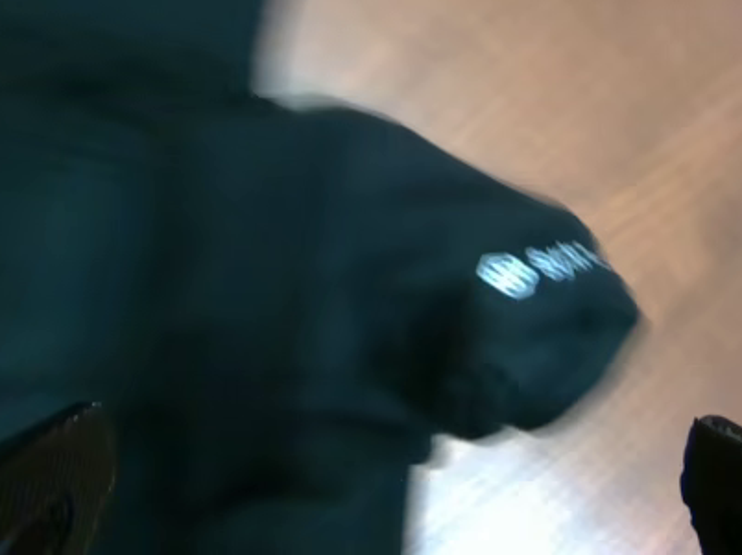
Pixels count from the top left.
Would the tool's pointing direction hit within 50 millimeters of the dark fabric near (135, 242)? True or false?

False.

Estimate how much forward motion is left before the fingertips draw level with the dark fabric near (135, 242). A rough figure will do.

151 millimeters.

